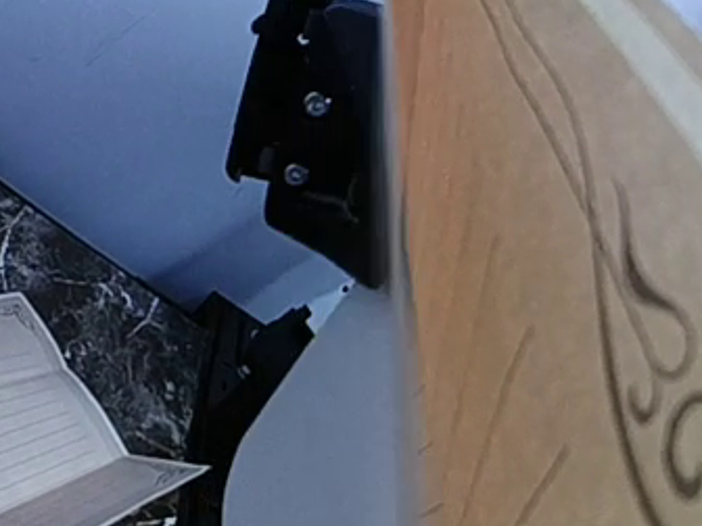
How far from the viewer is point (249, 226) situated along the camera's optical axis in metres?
0.789

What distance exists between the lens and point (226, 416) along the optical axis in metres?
0.642

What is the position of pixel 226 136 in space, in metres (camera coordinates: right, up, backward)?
(-0.130, 0.132, -0.736)

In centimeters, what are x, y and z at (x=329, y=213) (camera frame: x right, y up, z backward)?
(-0.6, 1.3, -19.8)

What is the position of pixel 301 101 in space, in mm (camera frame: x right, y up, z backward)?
(-15, 47, -206)

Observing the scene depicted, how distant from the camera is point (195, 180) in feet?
2.483

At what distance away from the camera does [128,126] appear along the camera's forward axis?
721 millimetres

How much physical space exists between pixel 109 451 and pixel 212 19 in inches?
16.34

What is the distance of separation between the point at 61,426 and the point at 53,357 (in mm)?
69

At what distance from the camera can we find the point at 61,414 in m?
0.522

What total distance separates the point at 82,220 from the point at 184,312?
0.515 ft

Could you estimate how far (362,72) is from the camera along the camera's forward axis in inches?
7.18

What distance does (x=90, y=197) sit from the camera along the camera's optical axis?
2.480 ft

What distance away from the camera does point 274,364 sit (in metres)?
0.579

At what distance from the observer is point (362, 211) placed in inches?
7.52

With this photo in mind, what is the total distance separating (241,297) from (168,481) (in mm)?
360

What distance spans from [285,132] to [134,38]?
1.765 ft
